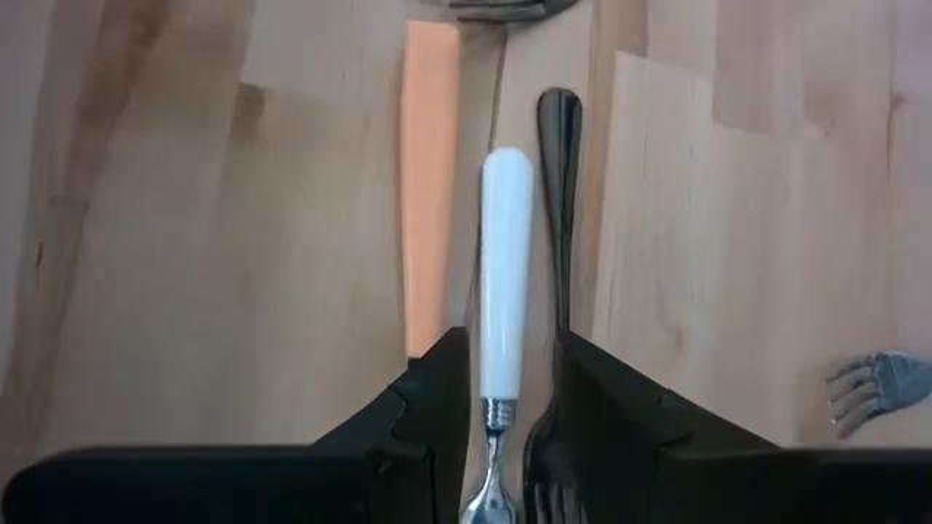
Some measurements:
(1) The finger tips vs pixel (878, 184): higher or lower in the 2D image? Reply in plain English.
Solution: The finger tips are lower in the 2D image.
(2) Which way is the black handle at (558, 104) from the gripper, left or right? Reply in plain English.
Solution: Right, that's it.
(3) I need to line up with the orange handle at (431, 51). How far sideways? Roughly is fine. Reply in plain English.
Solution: About 2cm to the left.
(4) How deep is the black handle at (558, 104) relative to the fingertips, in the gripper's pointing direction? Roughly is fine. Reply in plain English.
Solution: About 9cm along the axis.
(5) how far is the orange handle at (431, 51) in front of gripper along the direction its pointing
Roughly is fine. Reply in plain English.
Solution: Something like 8cm.
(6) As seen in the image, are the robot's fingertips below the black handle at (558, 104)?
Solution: Yes.
